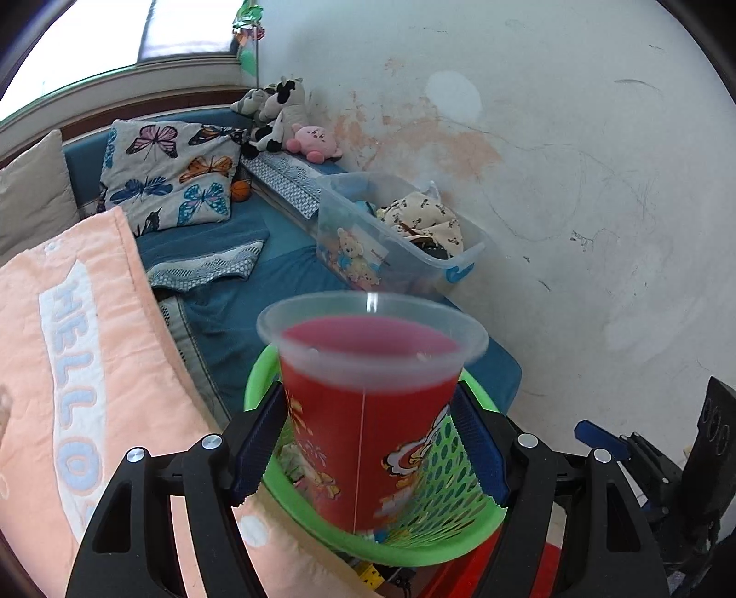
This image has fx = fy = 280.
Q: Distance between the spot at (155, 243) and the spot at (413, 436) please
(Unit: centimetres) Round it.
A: About 98 cm, straight-line.
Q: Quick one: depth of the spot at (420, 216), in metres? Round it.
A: Estimated at 0.67 m.
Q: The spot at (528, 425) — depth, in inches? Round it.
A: It's 33 in away.
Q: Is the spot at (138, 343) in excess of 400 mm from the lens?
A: nope
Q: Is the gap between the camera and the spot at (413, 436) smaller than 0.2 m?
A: yep
